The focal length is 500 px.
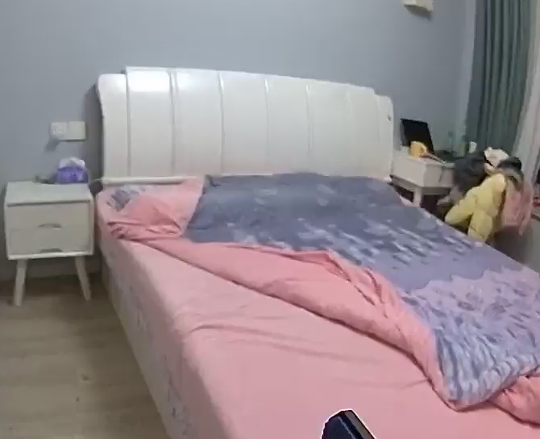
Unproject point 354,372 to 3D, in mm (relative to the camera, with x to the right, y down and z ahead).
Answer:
(221, 363, 1183)

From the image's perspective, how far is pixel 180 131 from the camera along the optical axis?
2.335 m

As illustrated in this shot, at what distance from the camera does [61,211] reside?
1.973m

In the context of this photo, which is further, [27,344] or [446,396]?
[27,344]

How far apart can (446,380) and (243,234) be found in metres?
1.044

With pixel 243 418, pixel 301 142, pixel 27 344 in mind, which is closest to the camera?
pixel 243 418

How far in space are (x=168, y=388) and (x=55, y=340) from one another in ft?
2.542

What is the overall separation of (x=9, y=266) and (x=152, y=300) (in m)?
1.196

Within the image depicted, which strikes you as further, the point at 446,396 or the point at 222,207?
the point at 222,207

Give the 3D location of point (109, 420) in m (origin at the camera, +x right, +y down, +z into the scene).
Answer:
(-0.503, 0.656, 1.462)

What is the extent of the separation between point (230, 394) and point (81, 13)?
6.124 feet

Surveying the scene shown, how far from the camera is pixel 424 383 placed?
1.158m

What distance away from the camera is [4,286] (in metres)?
2.184

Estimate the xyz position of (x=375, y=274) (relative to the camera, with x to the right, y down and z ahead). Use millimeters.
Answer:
(349, 169, 1603)

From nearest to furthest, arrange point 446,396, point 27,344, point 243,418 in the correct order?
point 243,418 < point 446,396 < point 27,344

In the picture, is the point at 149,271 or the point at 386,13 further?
the point at 386,13

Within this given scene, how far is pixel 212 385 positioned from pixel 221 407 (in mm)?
71

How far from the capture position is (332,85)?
2724mm

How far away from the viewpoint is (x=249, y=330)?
4.273ft

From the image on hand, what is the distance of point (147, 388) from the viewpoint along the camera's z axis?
1.660 metres

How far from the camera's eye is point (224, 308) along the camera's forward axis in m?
1.404

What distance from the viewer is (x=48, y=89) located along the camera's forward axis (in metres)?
2.093

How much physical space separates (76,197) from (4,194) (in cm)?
42.7
